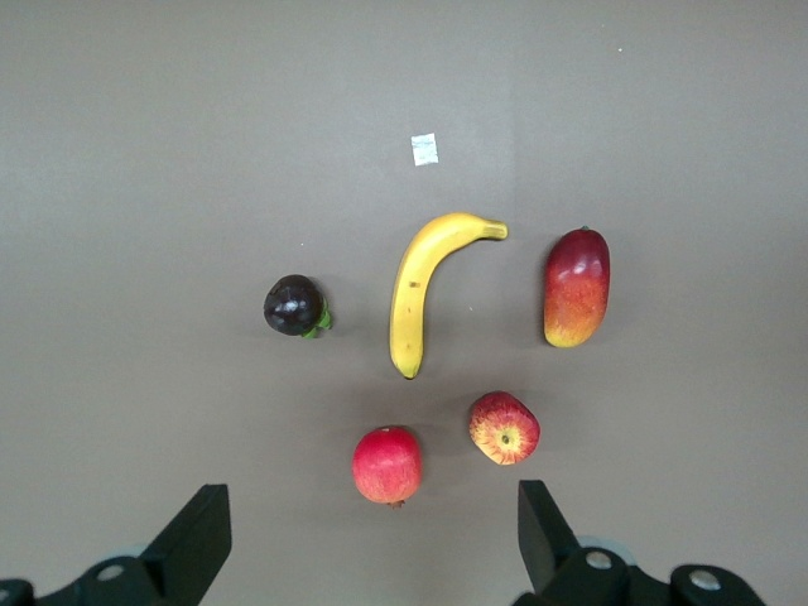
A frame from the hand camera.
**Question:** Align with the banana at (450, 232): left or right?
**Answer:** right

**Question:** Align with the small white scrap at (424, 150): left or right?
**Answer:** right

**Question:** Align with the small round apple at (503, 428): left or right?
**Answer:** right

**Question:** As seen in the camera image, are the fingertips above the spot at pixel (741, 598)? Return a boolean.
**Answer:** true

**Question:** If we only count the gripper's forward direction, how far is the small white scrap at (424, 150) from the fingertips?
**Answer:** 358 mm

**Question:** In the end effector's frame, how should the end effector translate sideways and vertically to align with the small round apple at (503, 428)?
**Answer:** 105 mm to the right, 86 mm down

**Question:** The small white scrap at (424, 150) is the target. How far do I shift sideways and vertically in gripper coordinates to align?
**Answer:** 27 mm to the right, 194 mm up

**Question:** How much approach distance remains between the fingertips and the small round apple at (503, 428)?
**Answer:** 318 mm

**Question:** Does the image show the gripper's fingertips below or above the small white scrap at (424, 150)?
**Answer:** below

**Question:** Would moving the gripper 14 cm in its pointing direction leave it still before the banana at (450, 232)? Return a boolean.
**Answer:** true

